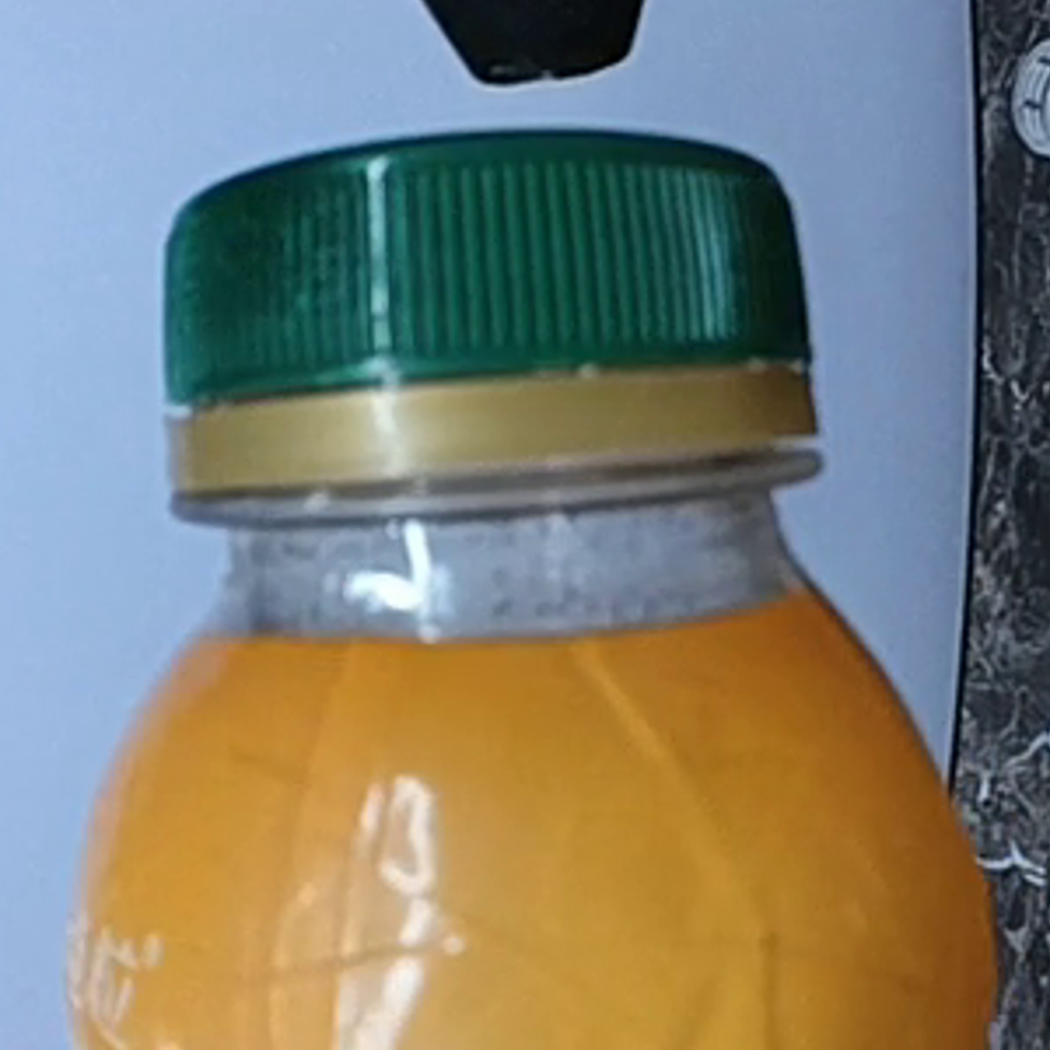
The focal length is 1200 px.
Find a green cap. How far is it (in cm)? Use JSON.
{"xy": [442, 257], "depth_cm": 5.3}
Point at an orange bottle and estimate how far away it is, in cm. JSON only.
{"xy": [530, 964], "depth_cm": 4.9}
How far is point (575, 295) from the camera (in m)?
0.05
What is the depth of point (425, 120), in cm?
57.9
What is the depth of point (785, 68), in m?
0.62
